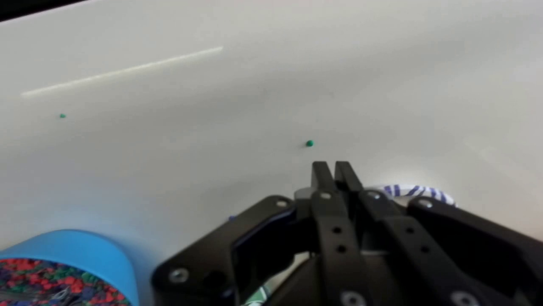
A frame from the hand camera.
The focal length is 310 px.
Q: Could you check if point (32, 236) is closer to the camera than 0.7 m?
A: Yes.
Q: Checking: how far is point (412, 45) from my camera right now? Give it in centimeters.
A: I'd say 26.9 cm.
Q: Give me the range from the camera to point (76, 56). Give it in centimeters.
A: 25.4 cm, roughly.
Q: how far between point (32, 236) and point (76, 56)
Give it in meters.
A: About 0.215 m apart.
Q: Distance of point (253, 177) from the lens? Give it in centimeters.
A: That's 32.2 cm.
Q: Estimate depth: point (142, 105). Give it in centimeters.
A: Around 27.8 cm.
